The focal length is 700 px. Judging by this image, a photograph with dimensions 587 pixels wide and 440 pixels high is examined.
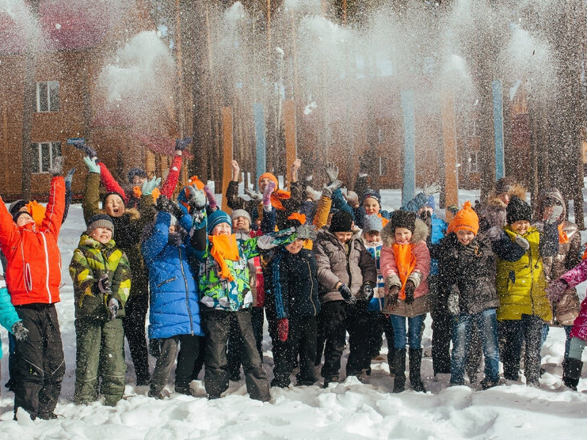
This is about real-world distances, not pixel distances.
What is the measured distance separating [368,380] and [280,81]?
31193 mm

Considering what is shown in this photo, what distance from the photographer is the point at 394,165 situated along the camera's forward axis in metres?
37.6

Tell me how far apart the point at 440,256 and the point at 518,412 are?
146cm

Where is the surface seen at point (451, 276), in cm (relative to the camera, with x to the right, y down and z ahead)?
(129, 46, 576)

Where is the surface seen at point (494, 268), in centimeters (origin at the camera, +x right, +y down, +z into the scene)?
(164, 40, 578)

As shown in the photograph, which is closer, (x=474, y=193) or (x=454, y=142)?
(x=454, y=142)

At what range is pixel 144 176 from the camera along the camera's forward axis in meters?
7.59

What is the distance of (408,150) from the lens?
14.6 meters

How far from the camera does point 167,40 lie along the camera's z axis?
34.0 m

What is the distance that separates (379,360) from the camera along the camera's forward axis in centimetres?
693

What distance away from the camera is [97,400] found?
5484 millimetres

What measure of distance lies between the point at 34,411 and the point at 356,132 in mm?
32473

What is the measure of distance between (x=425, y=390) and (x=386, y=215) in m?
2.97

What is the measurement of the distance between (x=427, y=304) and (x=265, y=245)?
145cm

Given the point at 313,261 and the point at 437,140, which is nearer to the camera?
the point at 313,261

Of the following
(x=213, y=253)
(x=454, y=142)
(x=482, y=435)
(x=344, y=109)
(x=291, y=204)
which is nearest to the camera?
(x=482, y=435)

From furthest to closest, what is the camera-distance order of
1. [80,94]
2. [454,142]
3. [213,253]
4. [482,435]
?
[80,94], [454,142], [213,253], [482,435]

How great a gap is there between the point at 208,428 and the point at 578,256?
12.0 feet

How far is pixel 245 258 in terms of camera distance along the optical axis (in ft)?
19.1

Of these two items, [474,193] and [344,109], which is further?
[344,109]

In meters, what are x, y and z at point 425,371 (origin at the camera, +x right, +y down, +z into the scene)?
(1.22, 1.40, 6.50)

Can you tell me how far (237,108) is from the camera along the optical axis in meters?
37.9

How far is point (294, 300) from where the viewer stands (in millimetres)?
5994
